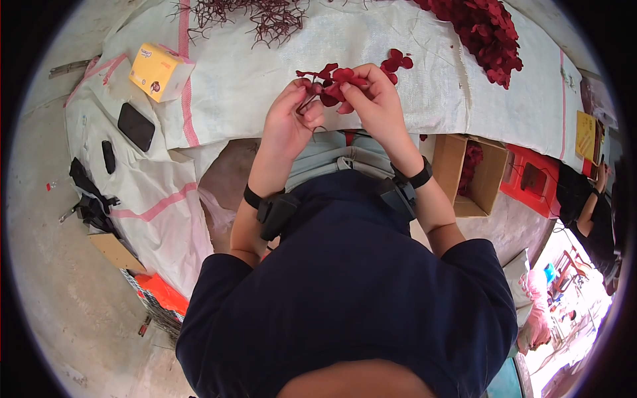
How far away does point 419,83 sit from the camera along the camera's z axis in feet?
0.96

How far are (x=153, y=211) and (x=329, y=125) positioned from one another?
0.61m

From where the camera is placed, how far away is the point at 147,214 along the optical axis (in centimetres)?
48.5

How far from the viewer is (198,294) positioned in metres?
0.19

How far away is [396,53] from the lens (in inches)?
10.46

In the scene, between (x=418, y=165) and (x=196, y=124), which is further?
(x=196, y=124)

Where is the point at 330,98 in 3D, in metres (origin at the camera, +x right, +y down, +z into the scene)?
(0.017, -0.141, 0.241)

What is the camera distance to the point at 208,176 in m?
1.07

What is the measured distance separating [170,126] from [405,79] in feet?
1.62

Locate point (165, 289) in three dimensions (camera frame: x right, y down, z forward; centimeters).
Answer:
(-64.1, 35.3, 62.2)

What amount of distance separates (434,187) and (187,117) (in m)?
0.48

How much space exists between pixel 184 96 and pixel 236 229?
0.31 m

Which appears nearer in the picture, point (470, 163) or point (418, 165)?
point (418, 165)

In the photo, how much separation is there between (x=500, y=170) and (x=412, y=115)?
32.50 inches

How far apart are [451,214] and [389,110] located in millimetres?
208

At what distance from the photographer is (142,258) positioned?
23.47 inches

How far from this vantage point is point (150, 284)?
0.60 m

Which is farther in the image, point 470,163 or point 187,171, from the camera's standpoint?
point 470,163

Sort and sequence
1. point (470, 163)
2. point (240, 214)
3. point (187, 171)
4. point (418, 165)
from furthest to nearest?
point (470, 163), point (187, 171), point (240, 214), point (418, 165)

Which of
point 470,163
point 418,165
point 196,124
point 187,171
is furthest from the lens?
point 470,163

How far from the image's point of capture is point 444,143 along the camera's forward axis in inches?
30.33

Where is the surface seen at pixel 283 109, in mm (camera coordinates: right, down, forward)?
(-39, -111, 213)

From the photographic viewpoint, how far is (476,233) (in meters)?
1.10
